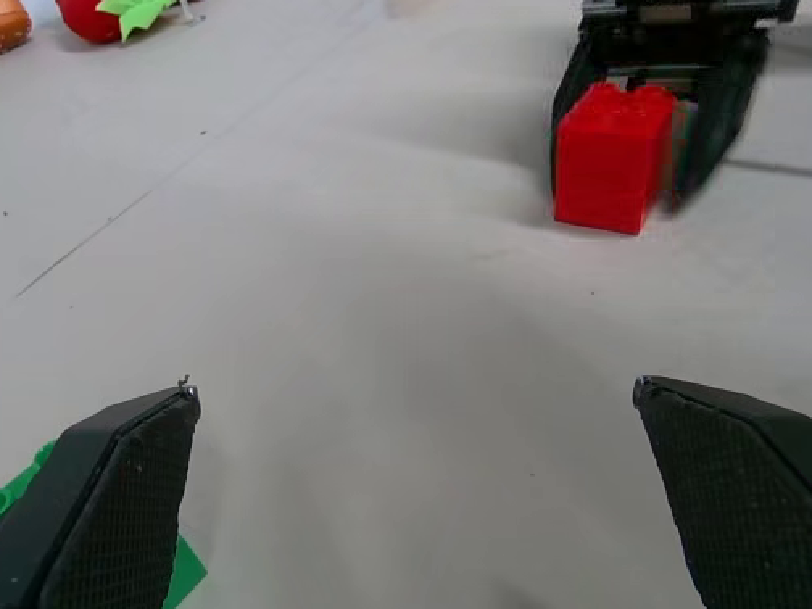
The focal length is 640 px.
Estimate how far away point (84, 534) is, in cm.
6.4
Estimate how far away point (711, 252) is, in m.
0.22
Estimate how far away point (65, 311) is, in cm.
25.9
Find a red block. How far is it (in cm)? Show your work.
Pixel: (614, 136)
Opposite edges: (603, 228), (619, 89)
Size in the image = √((619 - 603)² + (228 - 89)²) = 140 px
True size ≈ 5.0 cm
Distance from the camera = focal length · true size / size in the image = 640 · 5.0 / 140 = 22.9 cm
